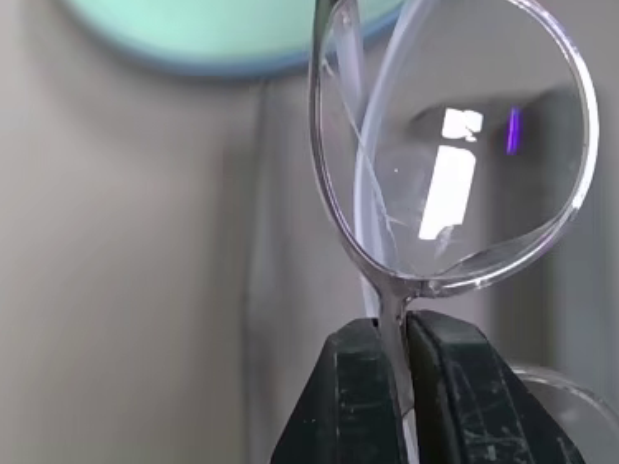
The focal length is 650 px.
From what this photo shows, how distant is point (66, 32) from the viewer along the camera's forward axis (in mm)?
259

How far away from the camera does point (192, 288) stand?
213 millimetres

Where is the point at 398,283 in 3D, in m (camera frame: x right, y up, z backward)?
(0.014, -0.008, -0.106)

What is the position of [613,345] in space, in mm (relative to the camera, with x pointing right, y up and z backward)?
(84, -31, -175)

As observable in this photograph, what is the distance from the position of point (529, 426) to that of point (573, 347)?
0.119m

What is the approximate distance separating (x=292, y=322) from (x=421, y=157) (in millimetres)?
79

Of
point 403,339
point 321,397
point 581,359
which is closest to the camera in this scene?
point 321,397

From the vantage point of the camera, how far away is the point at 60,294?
0.226 metres

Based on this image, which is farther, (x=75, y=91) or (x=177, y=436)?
(x=75, y=91)

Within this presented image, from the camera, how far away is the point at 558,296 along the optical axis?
7.11 inches

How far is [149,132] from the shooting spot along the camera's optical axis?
0.772 feet

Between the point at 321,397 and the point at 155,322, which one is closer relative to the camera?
the point at 321,397

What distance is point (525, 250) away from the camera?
0.376ft

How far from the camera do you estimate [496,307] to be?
0.183 m

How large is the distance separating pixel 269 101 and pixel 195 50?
0.128ft

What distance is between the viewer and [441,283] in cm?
10.6

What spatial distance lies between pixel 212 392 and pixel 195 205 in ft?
0.207

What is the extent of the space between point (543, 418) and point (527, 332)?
116mm

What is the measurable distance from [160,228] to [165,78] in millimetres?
58

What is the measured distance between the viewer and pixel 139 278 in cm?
21.9

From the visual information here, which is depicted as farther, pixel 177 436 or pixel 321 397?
pixel 177 436

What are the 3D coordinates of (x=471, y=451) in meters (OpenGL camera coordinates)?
(0.017, -0.023, -0.065)

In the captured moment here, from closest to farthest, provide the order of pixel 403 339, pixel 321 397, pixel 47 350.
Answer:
pixel 321 397 → pixel 403 339 → pixel 47 350
